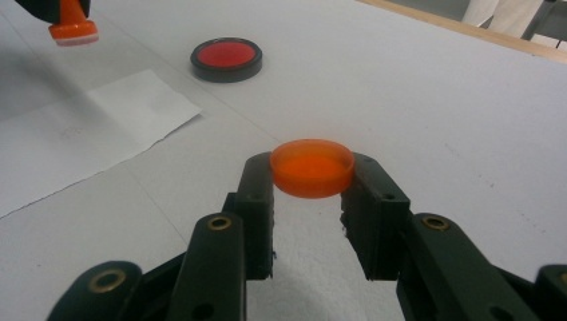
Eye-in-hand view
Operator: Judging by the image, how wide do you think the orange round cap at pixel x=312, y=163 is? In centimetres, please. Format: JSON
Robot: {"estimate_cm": 2.6}
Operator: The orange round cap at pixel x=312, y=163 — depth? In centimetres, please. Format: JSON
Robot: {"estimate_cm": 10.0}
